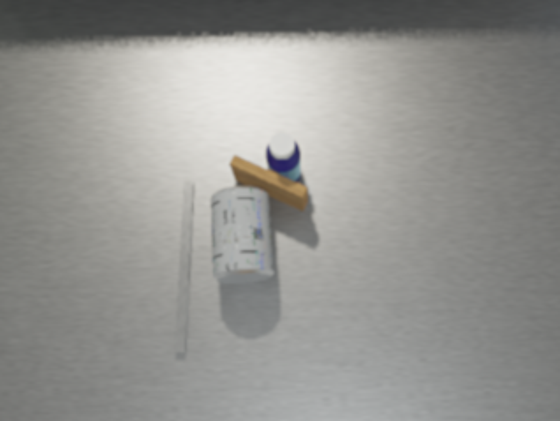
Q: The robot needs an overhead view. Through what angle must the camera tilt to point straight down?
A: 17 deg
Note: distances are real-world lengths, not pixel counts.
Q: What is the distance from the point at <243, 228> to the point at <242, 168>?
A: 0.082 metres
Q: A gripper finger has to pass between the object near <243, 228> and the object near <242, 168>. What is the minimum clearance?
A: 0.007 metres
